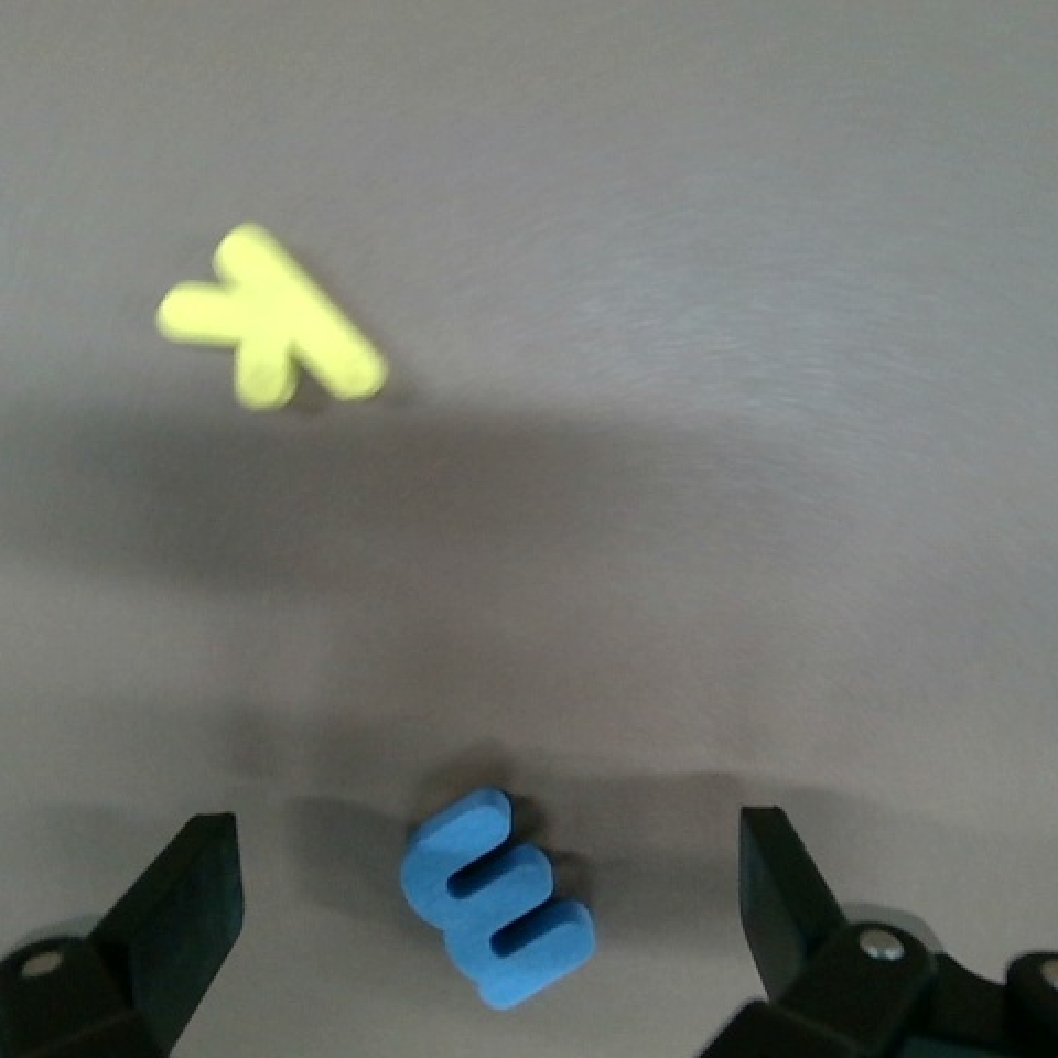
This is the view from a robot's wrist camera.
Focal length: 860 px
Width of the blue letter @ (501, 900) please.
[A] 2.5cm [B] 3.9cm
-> [A]
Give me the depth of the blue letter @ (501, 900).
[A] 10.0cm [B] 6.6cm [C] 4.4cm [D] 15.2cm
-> [D]
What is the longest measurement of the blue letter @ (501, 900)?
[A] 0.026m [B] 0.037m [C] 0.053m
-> [B]
